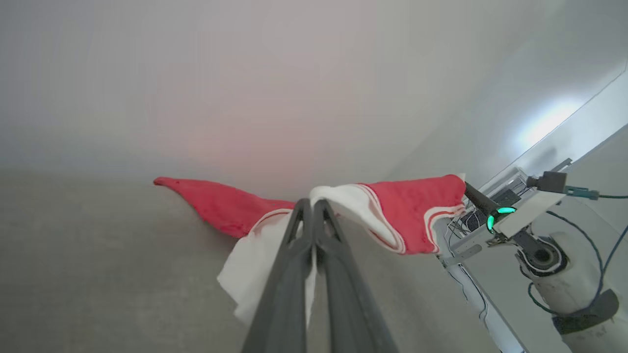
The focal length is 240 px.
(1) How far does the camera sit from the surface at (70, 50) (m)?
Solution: Around 0.242 metres.
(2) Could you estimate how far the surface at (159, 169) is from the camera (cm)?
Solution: Looks like 37.8 centimetres.
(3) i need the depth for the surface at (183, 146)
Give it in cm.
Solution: Depth: 36.7 centimetres.
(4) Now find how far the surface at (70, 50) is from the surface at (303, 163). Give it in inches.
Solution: About 14.2 inches.
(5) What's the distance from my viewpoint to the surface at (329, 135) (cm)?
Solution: The depth is 46.5 centimetres.
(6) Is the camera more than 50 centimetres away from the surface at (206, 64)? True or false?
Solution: False
